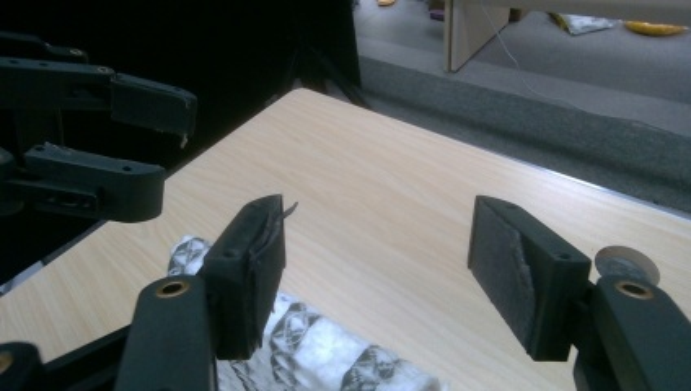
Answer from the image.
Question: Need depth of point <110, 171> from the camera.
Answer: around 0.118 m

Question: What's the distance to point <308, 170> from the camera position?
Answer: around 0.492 m

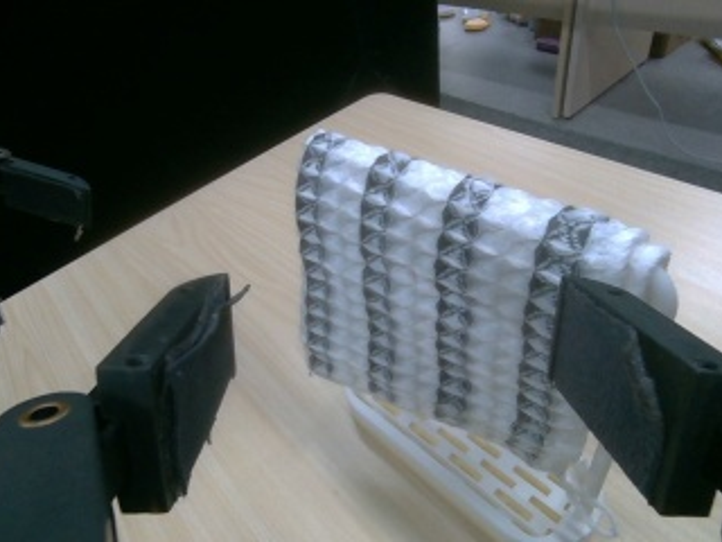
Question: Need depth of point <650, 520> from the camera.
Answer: around 0.262 m

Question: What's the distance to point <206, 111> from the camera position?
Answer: around 1.224 m

